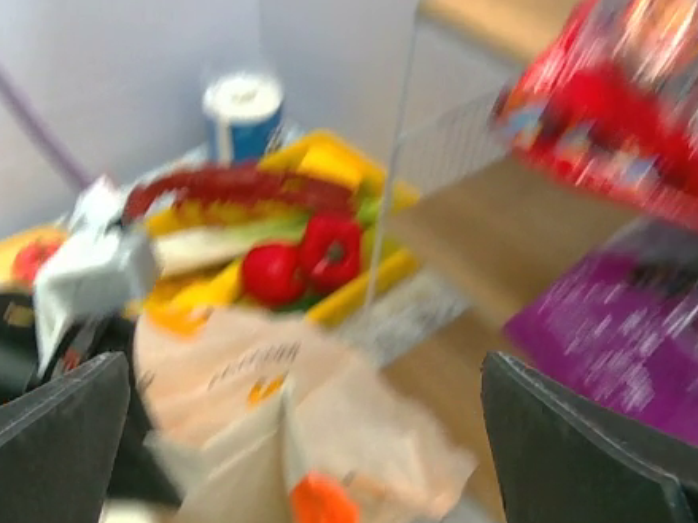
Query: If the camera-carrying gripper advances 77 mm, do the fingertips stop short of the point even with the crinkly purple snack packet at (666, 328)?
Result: Yep
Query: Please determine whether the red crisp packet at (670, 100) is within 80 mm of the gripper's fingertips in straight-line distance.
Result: Nope
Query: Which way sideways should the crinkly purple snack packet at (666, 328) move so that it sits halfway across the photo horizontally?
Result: Left
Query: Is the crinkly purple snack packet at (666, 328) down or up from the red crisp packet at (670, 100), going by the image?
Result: Down
